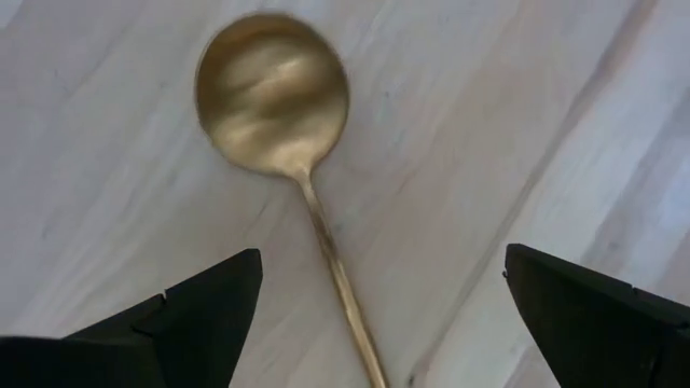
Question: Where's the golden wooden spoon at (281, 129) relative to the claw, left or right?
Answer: Left.

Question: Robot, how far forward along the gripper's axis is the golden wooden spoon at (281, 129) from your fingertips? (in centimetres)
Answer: 1.8 cm.

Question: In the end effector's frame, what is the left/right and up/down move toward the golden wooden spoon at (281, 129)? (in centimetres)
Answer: Left by 3.2 cm, then up by 3.7 cm.

